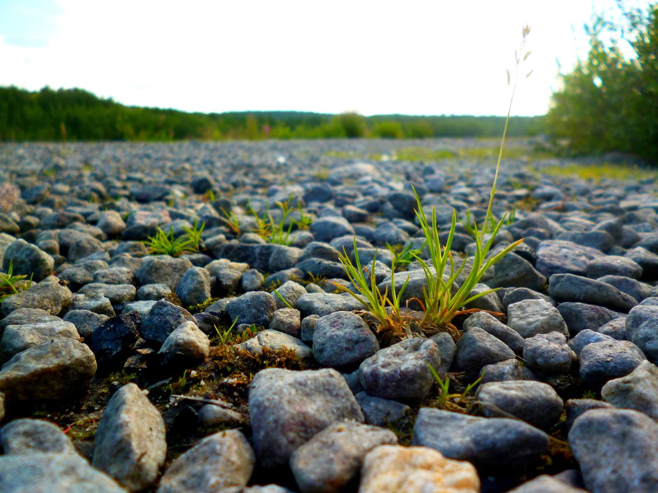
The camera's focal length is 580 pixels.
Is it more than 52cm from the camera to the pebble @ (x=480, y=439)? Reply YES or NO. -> NO
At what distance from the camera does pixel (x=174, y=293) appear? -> The scene depth at pixel (x=174, y=293) is 41.1cm.
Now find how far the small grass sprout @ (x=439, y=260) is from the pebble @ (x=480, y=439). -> As the crow flies, the pebble @ (x=480, y=439) to the small grass sprout @ (x=439, y=260) is 11.0cm.
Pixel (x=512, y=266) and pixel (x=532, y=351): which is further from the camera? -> Of pixel (x=512, y=266) and pixel (x=532, y=351), the one farther from the camera is pixel (x=512, y=266).
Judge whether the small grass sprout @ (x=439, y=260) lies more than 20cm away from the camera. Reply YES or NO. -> YES
